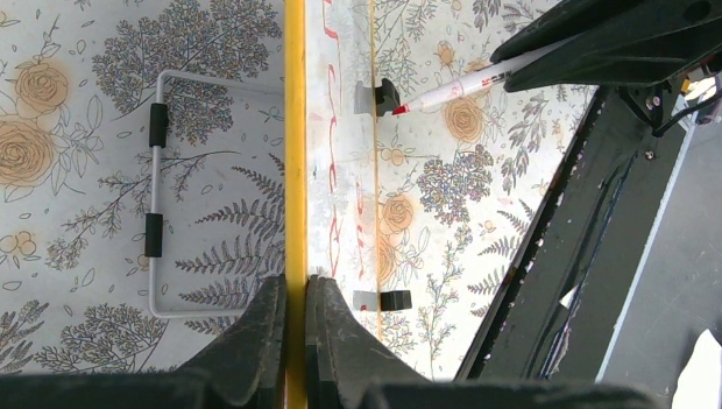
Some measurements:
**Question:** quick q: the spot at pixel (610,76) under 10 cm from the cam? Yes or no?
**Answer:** No

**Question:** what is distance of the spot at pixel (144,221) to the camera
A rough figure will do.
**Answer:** Approx. 29 cm

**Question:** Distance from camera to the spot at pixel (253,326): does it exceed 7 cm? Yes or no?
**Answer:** Yes

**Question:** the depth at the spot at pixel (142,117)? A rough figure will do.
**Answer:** Approx. 30 cm

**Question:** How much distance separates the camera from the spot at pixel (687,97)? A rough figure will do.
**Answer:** Approx. 58 cm

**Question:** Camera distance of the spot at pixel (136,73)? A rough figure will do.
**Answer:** Approx. 30 cm

